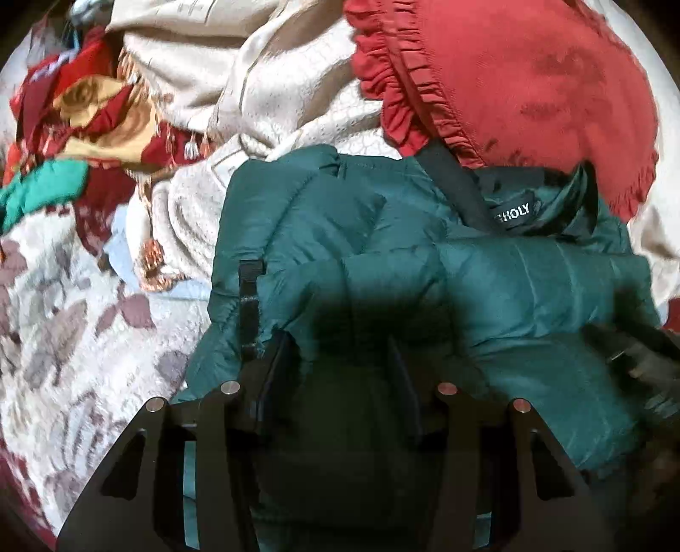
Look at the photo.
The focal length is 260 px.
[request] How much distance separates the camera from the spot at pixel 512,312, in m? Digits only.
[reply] 0.108
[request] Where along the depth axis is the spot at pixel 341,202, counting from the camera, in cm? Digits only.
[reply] 15.9
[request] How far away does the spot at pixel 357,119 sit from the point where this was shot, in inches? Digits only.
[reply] 8.7
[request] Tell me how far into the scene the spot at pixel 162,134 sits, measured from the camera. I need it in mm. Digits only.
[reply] 279
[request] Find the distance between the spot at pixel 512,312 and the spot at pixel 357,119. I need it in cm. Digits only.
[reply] 21.5
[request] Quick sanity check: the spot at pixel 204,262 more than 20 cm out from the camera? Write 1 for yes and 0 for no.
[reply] 0
